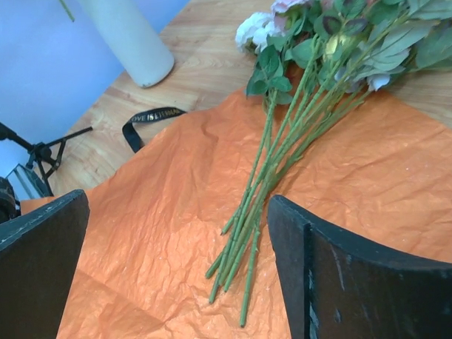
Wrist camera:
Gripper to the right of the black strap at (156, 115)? yes
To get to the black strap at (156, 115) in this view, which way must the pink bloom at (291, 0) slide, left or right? left
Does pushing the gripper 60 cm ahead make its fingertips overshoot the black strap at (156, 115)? yes
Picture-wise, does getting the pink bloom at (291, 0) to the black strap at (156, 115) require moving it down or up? down
